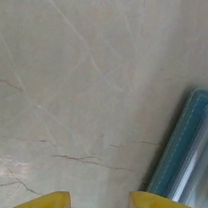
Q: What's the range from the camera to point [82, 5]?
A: about 10.6 cm
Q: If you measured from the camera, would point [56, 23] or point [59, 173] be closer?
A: point [56, 23]
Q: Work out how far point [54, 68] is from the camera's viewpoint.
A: about 11.0 cm
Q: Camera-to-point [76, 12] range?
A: about 10.6 cm
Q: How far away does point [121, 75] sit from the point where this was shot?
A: about 12.9 cm
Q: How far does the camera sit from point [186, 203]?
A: about 18.0 cm
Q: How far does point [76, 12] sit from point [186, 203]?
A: about 12.2 cm
